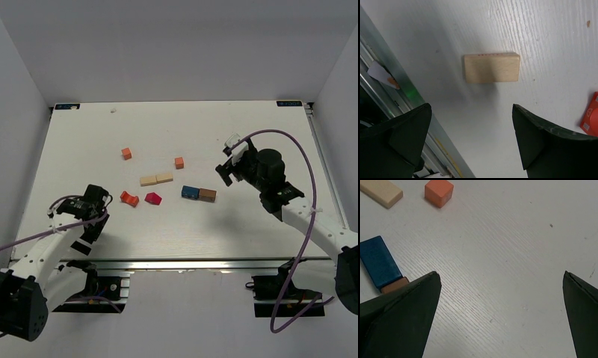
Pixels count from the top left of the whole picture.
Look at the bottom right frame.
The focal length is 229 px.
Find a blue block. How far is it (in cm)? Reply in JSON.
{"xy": [378, 261], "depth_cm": 26.3}
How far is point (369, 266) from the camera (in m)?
0.26
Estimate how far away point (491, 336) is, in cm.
30.4
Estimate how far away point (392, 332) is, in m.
0.09
